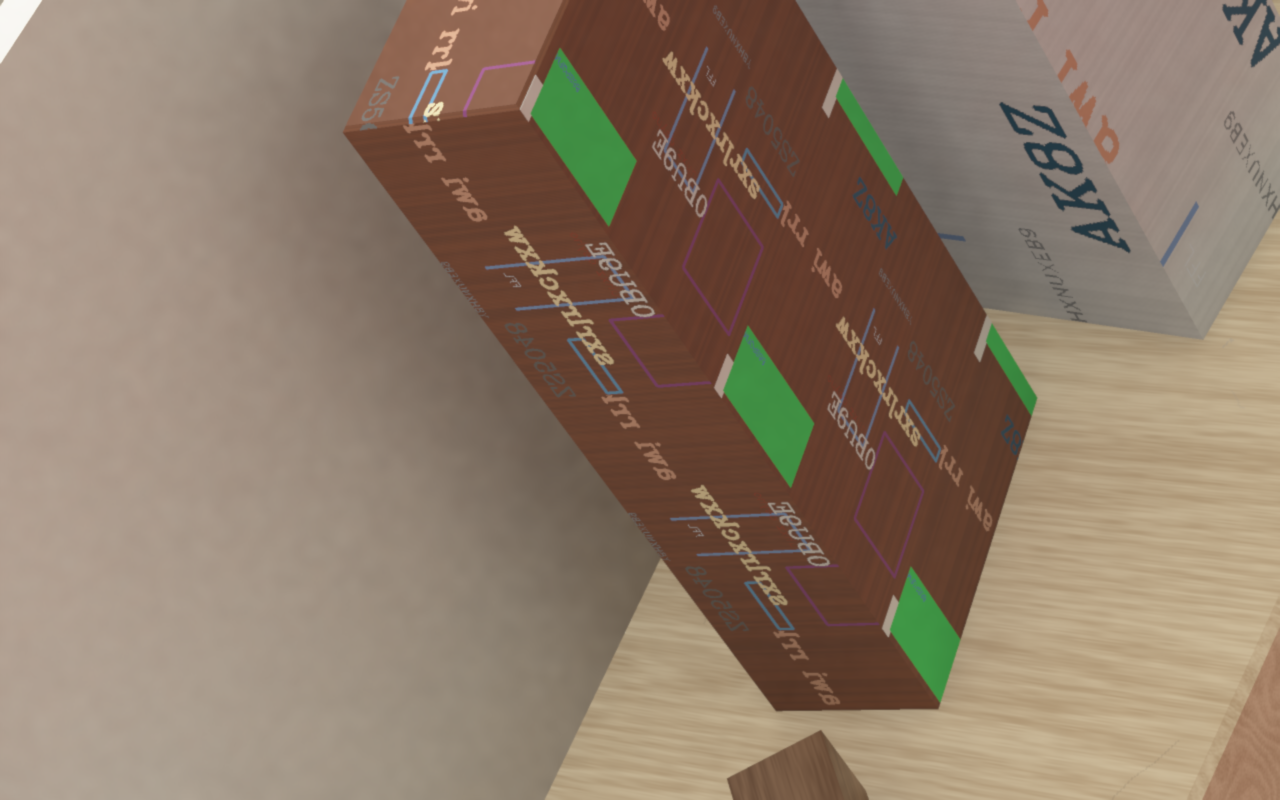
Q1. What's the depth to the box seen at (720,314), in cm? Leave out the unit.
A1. 67.0

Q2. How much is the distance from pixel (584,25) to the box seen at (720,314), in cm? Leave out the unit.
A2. 6.6

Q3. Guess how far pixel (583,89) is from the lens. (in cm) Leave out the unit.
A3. 63.6

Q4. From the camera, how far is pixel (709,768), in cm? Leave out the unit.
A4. 75.4

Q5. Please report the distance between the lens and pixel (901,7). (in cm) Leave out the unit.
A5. 72.5

